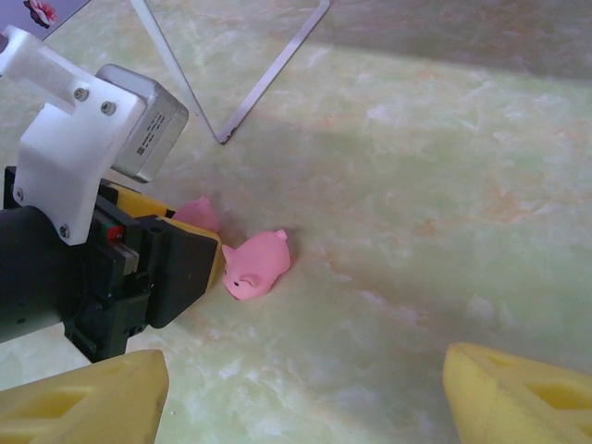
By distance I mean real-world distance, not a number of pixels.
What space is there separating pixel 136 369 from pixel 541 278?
0.678ft

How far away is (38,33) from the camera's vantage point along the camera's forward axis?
56.0 cm

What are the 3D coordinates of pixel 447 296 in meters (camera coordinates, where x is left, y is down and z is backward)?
(-0.084, 0.042, -0.203)

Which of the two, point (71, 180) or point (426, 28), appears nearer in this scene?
point (71, 180)

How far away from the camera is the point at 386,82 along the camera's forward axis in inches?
11.76

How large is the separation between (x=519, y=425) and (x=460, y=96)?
0.859 ft

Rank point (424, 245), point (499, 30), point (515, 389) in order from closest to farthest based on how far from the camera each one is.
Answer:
1. point (515, 389)
2. point (424, 245)
3. point (499, 30)

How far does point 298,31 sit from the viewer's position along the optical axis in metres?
0.362

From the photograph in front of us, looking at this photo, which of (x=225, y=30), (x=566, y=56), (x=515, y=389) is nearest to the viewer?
(x=515, y=389)

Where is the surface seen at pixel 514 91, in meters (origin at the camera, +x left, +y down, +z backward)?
(-0.161, -0.098, -0.265)

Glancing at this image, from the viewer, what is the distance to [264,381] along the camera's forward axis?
0.202 metres

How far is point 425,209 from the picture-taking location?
0.233 meters

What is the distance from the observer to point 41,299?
146mm

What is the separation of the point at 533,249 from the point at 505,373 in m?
0.163

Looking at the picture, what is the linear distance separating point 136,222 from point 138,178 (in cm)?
2.1

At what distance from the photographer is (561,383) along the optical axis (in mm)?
70

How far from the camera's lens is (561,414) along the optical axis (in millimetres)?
60

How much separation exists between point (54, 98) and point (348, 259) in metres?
0.172

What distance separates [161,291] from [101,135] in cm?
8.4

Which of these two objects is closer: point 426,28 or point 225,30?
point 426,28

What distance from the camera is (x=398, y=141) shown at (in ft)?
0.871

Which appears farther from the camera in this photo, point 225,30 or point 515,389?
point 225,30

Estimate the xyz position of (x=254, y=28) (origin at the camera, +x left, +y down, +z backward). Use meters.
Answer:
(0.047, -0.207, -0.381)
